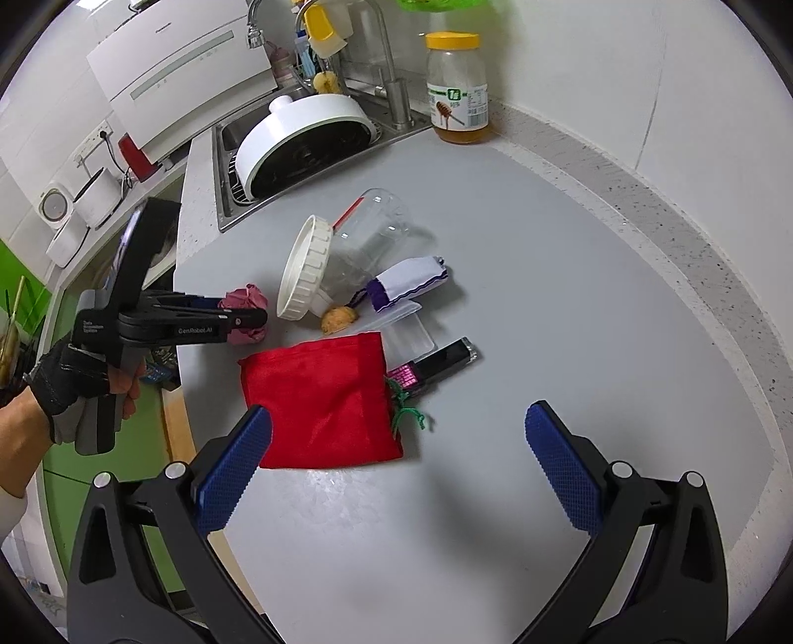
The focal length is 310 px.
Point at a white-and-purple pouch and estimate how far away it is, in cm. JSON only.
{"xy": [406, 285], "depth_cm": 23.6}
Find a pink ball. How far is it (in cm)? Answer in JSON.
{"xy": [246, 296], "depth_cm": 27.0}
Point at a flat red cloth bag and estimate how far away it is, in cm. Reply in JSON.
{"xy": [322, 401], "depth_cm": 20.3}
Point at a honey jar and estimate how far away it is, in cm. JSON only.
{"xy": [455, 89], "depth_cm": 31.3}
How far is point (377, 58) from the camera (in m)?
0.531
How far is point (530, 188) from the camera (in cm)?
32.8
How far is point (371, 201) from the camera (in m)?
0.265
